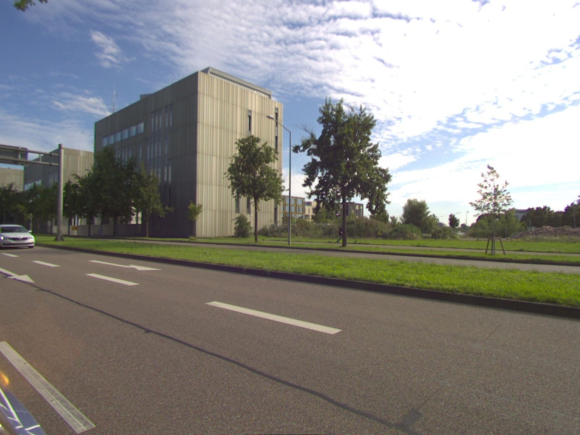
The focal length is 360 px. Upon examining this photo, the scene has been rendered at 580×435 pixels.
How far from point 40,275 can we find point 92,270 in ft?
4.77

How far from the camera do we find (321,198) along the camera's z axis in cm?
2874

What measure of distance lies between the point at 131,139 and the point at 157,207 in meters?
23.8

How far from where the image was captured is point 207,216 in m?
52.8

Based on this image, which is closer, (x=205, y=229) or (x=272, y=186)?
(x=272, y=186)

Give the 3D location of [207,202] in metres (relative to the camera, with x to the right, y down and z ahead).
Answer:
(-11.99, -2.08, 52.73)

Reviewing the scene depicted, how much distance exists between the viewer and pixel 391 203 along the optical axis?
2614cm

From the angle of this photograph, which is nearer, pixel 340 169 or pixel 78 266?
pixel 78 266

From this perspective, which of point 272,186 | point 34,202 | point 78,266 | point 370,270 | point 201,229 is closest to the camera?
point 370,270

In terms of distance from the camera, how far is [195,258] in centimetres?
1360

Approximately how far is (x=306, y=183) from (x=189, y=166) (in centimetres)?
2863

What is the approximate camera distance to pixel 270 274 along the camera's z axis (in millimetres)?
9871

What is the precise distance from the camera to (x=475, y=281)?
309 inches

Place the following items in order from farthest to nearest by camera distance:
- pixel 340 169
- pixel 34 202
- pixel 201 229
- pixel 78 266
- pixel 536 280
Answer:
pixel 34 202
pixel 201 229
pixel 340 169
pixel 78 266
pixel 536 280

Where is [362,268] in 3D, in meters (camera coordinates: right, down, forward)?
(2.09, 1.42, 10.45)

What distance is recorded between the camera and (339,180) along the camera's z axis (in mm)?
24075

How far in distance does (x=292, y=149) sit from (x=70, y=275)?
781 inches

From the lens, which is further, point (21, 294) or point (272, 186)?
point (272, 186)

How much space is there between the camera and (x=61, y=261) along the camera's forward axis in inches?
596

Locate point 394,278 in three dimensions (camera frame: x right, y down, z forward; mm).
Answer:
(2368, 1344, 8214)

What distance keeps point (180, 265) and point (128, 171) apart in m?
47.6

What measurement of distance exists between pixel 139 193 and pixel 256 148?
71.4ft

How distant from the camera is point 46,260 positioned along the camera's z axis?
1561 cm
